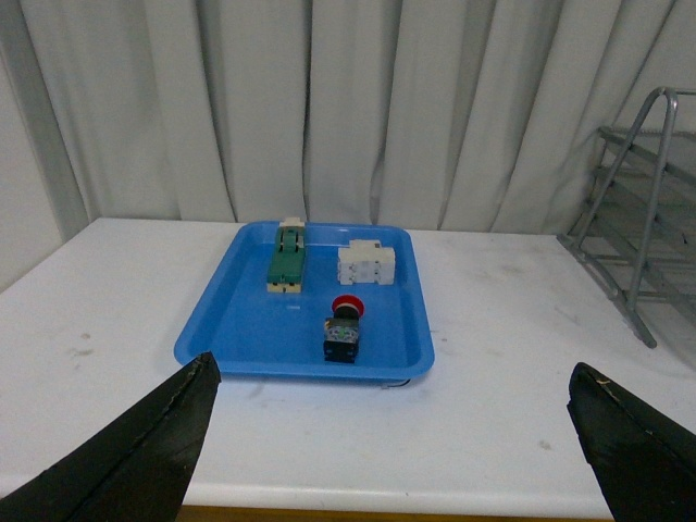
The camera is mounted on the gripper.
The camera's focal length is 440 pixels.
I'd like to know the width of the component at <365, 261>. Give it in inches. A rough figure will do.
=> 3
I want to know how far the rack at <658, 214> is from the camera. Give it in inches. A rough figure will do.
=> 20
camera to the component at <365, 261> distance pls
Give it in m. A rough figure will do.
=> 0.58
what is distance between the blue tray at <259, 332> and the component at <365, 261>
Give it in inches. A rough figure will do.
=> 7
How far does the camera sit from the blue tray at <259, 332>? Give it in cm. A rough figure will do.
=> 50
